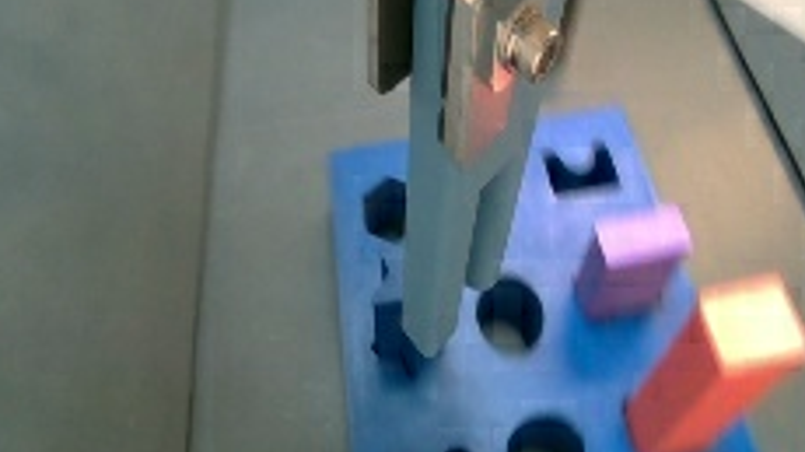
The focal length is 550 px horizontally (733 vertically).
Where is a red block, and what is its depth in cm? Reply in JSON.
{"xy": [722, 369], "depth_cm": 22.8}
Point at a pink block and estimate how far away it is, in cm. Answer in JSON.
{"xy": [638, 257], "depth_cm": 30.7}
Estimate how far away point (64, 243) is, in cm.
34.0
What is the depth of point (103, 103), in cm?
39.7
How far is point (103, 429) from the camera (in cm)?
31.9
